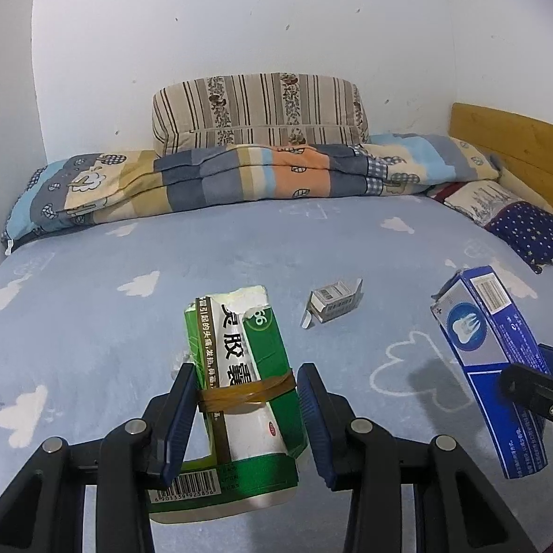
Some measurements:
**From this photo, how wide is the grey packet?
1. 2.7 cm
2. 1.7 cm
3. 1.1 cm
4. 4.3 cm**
4. 4.3 cm

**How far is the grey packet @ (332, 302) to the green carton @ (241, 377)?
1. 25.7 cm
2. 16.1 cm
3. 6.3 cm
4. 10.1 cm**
1. 25.7 cm

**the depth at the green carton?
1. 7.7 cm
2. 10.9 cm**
2. 10.9 cm

